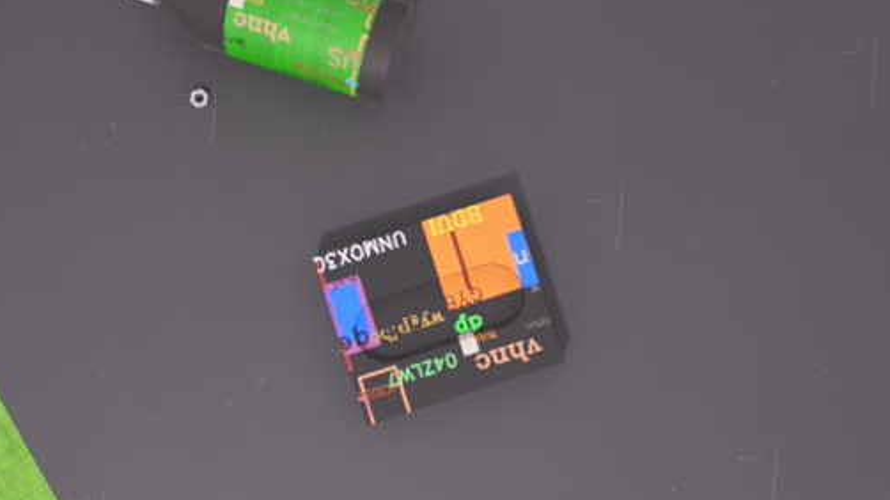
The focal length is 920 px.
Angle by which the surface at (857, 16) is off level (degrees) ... 0
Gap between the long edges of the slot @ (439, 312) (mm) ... 38
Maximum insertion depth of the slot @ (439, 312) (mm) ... 5
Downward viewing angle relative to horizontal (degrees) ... 83
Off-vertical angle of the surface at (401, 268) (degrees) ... 90
